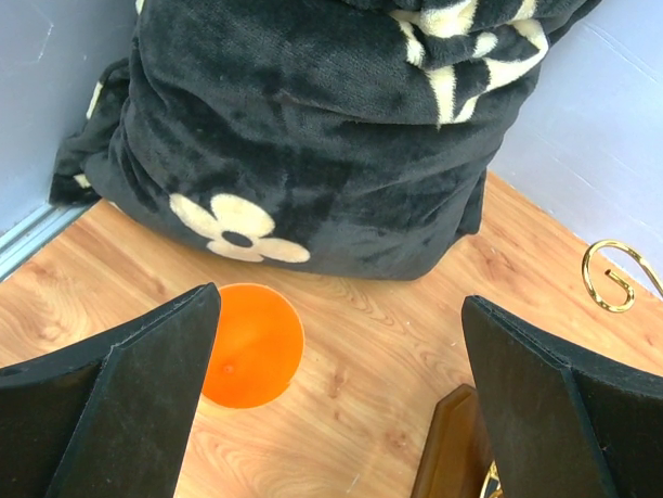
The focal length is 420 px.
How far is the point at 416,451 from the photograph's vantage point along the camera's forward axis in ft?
1.475

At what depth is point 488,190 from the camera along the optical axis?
642 mm

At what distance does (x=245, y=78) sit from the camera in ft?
0.834

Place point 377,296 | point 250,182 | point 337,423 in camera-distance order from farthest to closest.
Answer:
1. point 377,296
2. point 337,423
3. point 250,182

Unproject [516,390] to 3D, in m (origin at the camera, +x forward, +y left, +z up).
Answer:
(0.103, -0.046, -0.035)

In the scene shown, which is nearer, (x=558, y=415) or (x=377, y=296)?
(x=558, y=415)

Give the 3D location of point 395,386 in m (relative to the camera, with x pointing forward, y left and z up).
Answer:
(0.473, -0.072, -0.154)

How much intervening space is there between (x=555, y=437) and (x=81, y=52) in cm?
46.8

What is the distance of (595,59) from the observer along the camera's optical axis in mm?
477

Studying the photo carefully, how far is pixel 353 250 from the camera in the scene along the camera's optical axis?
367 mm

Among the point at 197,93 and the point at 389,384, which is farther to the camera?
the point at 389,384

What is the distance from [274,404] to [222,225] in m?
0.196

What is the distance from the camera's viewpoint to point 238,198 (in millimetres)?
319

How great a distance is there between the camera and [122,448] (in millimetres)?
88

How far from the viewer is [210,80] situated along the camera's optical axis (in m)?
0.263

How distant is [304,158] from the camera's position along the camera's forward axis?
29.3 cm

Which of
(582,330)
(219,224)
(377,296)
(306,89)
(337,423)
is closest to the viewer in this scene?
(306,89)

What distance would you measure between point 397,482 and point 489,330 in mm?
377

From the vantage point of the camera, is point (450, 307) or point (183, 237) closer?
point (183, 237)

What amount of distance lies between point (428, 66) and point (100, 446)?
0.731 ft

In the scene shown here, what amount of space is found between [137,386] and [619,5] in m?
0.560

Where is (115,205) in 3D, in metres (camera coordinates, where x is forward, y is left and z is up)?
(0.414, 0.211, 0.042)

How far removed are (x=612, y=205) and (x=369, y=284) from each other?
1.253 feet
